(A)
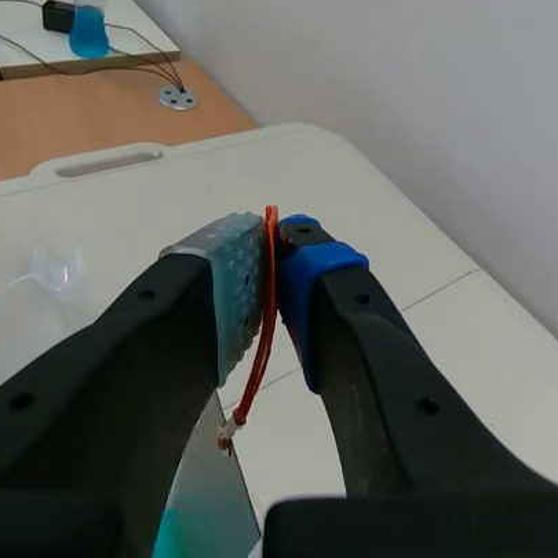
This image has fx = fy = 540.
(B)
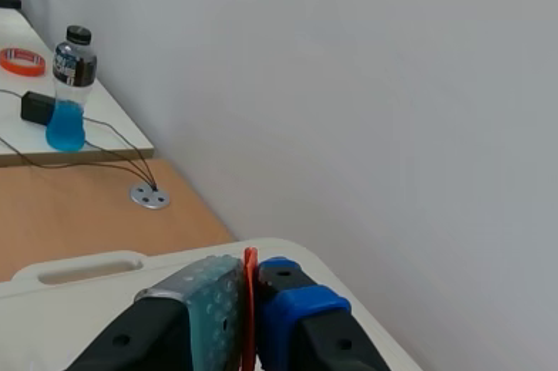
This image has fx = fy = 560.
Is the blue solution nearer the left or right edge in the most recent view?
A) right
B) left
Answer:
B)
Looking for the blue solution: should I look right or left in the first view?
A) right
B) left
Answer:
B)
